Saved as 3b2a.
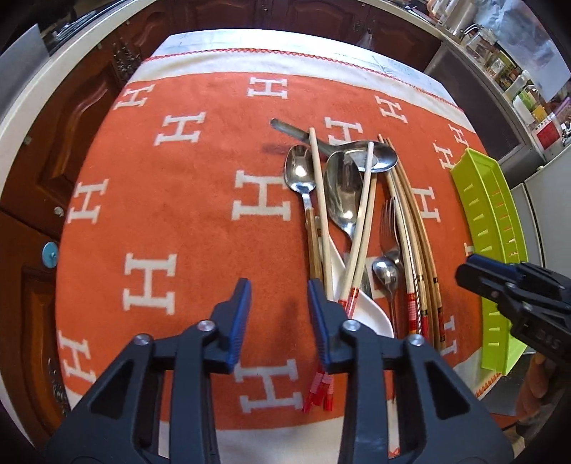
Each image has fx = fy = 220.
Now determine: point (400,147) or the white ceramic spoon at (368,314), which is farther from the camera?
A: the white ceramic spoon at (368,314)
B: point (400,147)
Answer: B: point (400,147)
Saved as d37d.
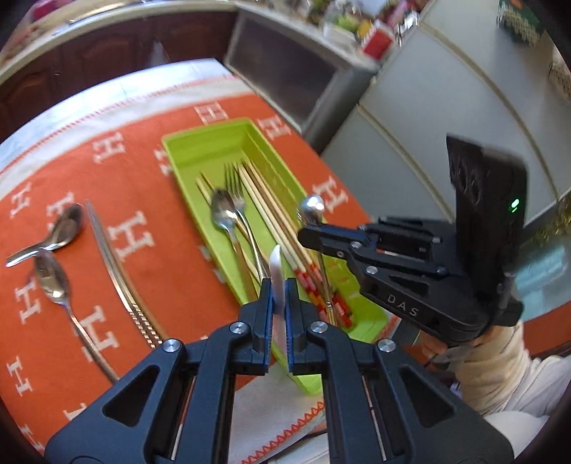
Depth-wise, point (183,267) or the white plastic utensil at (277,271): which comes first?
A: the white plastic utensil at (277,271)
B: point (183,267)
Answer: A: the white plastic utensil at (277,271)
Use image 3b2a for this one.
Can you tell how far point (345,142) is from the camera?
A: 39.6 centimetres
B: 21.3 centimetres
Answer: B: 21.3 centimetres
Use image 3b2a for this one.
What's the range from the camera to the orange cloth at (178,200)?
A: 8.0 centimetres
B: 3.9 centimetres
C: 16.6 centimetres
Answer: C: 16.6 centimetres
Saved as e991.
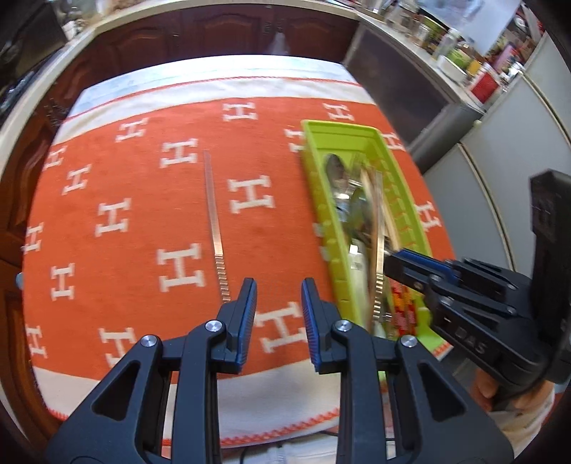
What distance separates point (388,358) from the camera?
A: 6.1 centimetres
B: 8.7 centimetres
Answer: A: 6.1 centimetres
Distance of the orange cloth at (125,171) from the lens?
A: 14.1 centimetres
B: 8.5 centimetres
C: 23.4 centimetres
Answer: C: 23.4 centimetres
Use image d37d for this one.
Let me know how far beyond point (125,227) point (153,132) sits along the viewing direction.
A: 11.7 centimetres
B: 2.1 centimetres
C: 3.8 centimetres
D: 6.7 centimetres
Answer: D: 6.7 centimetres
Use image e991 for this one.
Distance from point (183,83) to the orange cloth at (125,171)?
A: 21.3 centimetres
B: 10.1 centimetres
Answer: A: 21.3 centimetres
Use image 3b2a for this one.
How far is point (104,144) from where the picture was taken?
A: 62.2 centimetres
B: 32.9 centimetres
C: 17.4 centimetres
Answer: C: 17.4 centimetres
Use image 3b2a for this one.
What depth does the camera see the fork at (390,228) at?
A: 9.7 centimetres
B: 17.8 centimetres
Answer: B: 17.8 centimetres
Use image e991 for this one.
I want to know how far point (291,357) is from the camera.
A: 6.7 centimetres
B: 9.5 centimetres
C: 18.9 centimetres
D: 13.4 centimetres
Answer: C: 18.9 centimetres
